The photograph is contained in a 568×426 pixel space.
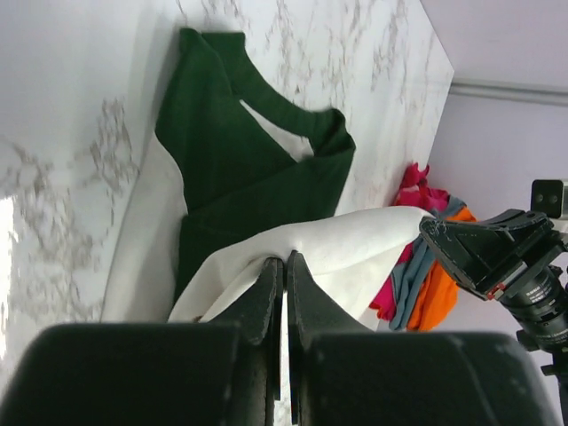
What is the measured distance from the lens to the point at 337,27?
0.315m

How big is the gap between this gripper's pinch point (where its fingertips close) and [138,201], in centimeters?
10.6

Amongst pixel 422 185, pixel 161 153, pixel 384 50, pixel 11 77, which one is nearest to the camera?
pixel 11 77

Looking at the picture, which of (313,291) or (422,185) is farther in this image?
(422,185)

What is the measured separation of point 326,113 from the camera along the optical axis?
339mm

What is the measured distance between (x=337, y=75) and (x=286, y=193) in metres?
0.129

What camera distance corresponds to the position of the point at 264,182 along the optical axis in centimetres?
28.8

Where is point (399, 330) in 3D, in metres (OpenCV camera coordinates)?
(0.011, 0.011, 0.033)

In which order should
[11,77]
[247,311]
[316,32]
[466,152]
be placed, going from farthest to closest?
[466,152] > [316,32] > [11,77] > [247,311]

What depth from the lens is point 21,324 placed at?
0.171 metres

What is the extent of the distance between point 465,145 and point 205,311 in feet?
2.463

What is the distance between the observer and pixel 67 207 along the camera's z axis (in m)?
0.172

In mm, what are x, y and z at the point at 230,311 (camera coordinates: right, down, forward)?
(-14, 24, 84)

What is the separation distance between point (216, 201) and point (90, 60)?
0.117 meters

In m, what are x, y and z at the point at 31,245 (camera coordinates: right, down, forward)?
(-0.123, 0.015, 0.164)

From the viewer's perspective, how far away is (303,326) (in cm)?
7.2

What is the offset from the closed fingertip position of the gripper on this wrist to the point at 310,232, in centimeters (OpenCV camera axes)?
(1.1, -1.0, 0.8)

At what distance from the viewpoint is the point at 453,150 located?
76.3 cm

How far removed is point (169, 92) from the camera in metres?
0.196

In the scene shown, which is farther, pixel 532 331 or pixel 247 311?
pixel 532 331

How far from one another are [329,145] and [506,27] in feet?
1.088

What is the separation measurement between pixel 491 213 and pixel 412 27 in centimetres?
45.0

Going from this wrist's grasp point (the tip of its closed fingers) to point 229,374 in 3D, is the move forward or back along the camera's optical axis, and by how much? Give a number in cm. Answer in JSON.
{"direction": "back", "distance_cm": 11.6}

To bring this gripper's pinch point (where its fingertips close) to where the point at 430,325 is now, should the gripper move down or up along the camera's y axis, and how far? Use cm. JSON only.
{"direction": "down", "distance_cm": 18.0}

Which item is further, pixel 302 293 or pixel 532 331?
pixel 532 331

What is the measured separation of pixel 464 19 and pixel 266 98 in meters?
0.377

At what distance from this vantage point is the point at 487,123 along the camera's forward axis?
72.5cm
